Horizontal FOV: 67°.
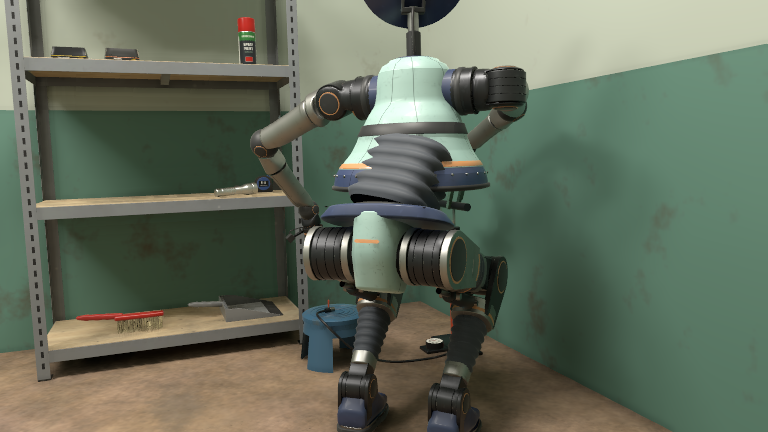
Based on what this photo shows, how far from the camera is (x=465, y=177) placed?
1346 mm

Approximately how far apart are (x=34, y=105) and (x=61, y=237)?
500 millimetres

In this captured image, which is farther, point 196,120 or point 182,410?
point 196,120

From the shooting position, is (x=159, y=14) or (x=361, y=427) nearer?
(x=361, y=427)

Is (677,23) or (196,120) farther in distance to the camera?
(196,120)

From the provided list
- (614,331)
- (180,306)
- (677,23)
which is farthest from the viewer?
(180,306)

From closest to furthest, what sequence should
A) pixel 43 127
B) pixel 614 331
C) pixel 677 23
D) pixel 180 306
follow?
pixel 677 23 < pixel 614 331 < pixel 43 127 < pixel 180 306

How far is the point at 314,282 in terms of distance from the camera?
2619 millimetres

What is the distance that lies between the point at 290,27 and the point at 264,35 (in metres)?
0.410

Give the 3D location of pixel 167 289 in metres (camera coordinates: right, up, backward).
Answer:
(-0.885, -0.300, -2.394)

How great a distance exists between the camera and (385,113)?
143.5 centimetres

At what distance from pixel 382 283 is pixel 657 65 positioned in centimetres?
85.7

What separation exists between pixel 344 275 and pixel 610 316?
0.787 m

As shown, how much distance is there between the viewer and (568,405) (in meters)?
1.615

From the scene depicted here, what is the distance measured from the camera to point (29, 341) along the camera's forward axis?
87.70 inches

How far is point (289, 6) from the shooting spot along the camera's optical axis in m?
2.082

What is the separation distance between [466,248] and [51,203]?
149.8cm

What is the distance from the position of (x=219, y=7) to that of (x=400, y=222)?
5.110 ft

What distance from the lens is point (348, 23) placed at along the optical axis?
2.581 metres

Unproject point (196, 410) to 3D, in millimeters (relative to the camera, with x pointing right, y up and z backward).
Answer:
(-526, -546, -1645)

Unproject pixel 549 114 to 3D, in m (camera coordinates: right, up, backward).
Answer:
(0.515, 0.316, -1.823)

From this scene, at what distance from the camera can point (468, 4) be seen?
224.5 cm

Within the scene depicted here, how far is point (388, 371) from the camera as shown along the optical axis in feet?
6.254
